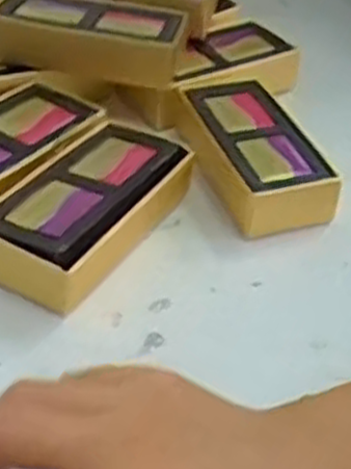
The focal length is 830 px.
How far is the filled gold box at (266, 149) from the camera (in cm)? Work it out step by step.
Edge pixels: (213, 83), (305, 228)
Actual size: about 10.1 cm
Size in pixels = sqrt((305 - 213)^2 + (228 - 83)^2) = 172 px
Distance = focal length * actual size / size in pixels = 830 * 10.1 / 172 = 48.7 cm
